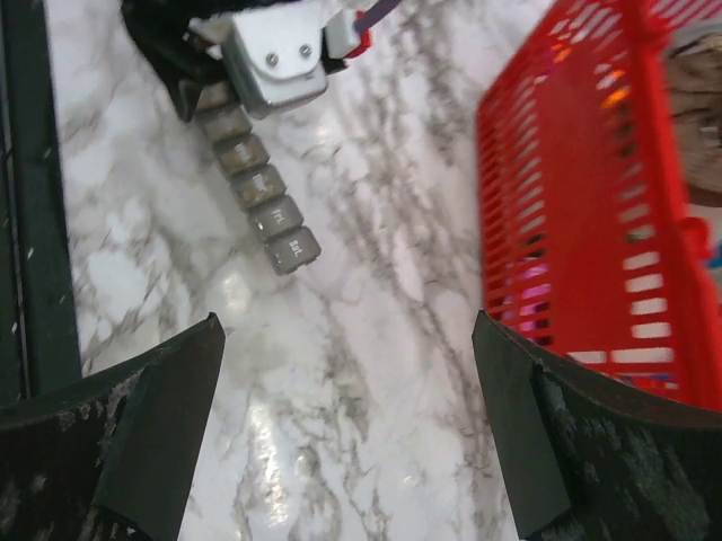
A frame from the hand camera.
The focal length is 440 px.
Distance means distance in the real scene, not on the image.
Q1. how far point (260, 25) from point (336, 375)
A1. 28.2 cm

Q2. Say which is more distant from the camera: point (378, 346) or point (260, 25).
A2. Point (378, 346)

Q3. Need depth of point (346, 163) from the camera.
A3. 45.5 cm

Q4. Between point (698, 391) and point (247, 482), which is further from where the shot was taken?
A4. Point (247, 482)

